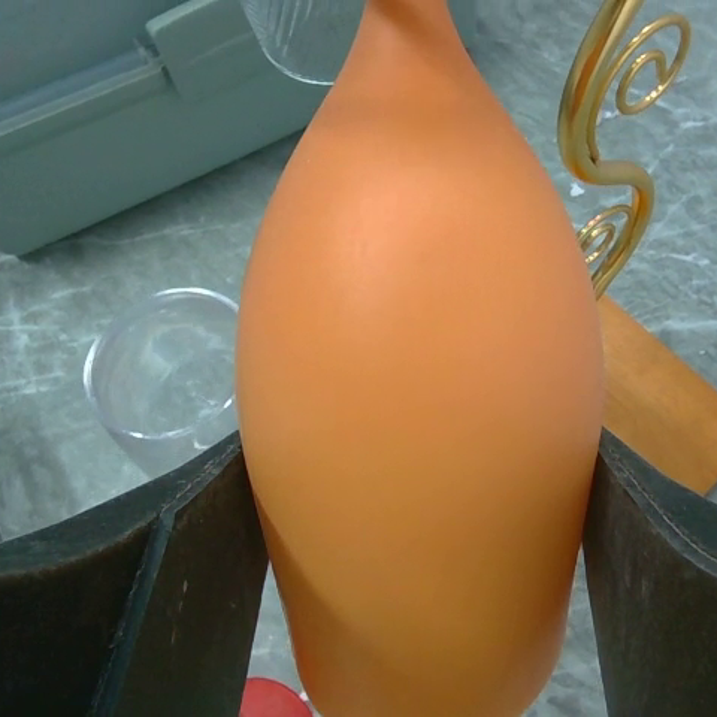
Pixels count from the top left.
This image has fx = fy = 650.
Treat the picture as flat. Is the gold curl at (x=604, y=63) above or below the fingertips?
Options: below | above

above

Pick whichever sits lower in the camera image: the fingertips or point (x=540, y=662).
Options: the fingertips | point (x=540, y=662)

point (x=540, y=662)

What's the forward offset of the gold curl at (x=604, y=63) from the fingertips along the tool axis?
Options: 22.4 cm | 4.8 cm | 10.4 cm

10.4 cm

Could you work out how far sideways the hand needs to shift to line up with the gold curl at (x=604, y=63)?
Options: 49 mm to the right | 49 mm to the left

49 mm to the right

